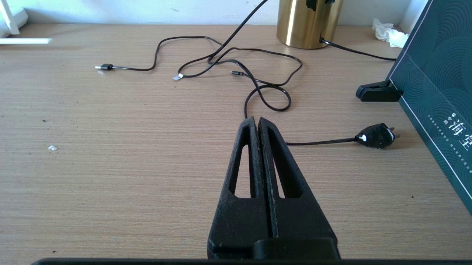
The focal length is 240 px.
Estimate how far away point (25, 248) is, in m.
0.229
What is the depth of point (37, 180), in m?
0.281
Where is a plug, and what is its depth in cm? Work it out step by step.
Location: (376, 137)
Opposite edges: (358, 142), (392, 132)
Apparent size = √((392 − 358)² + (142 − 132)²) = 35 px
True size ≈ 4.5 cm
Depth = focal length × true size / apparent size = 240 × 4.5 / 35 = 30.9 cm
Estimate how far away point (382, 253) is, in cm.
22.5
